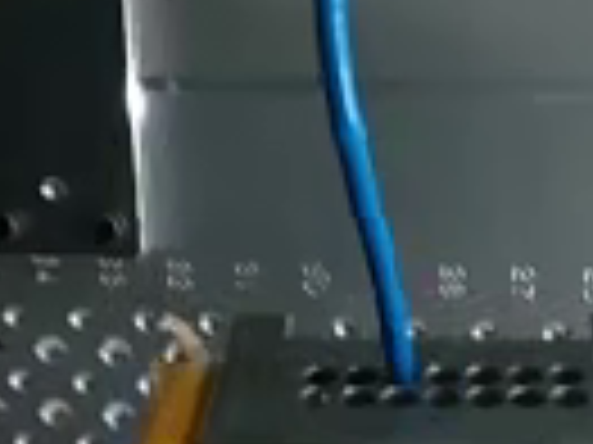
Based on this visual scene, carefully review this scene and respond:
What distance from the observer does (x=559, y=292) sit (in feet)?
1.220

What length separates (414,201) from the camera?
37.6 centimetres

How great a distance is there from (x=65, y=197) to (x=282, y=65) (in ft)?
0.243

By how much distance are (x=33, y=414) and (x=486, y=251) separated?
0.148 metres

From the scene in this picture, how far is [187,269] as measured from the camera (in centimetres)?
39.7

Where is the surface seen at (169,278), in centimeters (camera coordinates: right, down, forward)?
(-3.6, 1.6, 39.9)

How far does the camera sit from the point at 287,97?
37.7 centimetres

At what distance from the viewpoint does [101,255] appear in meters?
0.396

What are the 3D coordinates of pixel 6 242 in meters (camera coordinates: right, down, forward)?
(-0.082, 0.006, 0.399)

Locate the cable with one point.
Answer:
(341, 65)

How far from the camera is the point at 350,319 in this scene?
38.9 centimetres

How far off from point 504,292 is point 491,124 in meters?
0.047

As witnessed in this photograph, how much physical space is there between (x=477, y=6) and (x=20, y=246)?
14.9 cm

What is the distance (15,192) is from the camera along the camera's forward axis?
0.400m

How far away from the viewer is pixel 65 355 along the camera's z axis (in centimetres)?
41.3
